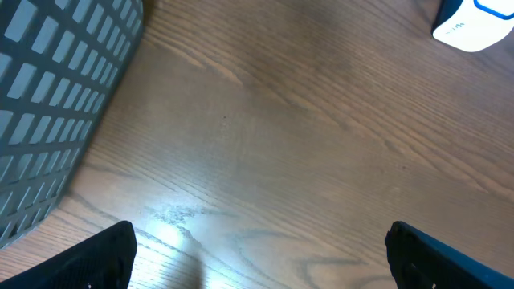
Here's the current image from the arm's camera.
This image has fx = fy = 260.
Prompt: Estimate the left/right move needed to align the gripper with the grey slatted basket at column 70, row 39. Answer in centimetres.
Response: Estimate: 15.5 cm to the left.

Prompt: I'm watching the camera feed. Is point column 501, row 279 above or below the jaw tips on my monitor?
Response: Point column 501, row 279 appears below the jaw tips in the photo.

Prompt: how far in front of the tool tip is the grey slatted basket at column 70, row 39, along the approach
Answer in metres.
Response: 0.159 m.

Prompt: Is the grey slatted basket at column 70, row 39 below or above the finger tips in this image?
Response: The grey slatted basket at column 70, row 39 appears above the finger tips in the image.

